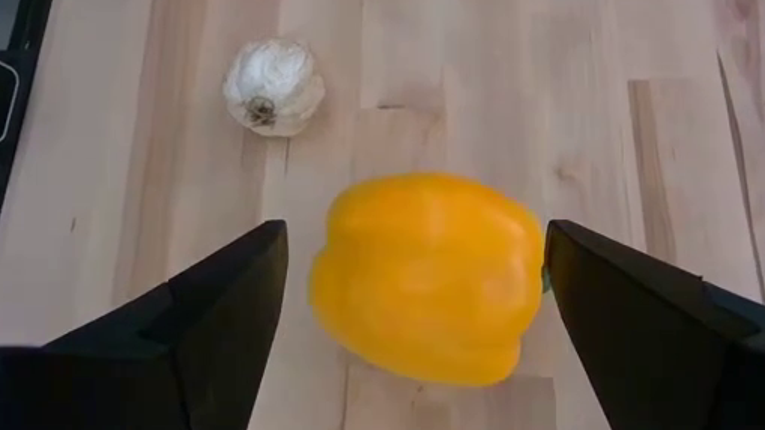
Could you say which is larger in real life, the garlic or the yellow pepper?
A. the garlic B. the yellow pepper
B
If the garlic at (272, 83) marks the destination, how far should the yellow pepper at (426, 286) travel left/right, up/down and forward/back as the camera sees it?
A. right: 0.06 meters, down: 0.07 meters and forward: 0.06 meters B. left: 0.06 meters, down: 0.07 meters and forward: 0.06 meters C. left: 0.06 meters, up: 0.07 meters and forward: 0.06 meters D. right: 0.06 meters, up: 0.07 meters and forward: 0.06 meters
C
